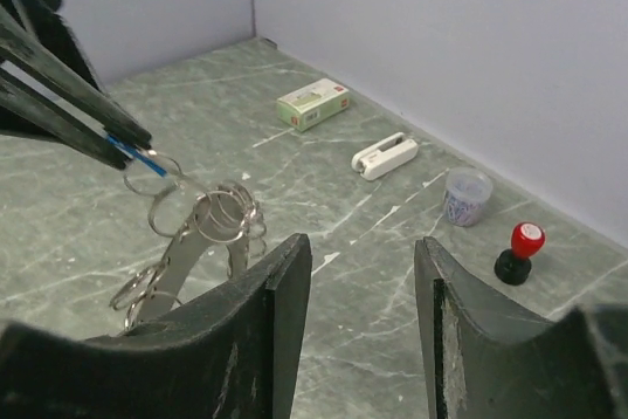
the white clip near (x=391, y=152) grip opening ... 0.04 m
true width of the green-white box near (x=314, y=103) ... 0.06 m
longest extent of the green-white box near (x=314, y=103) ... 0.12 m
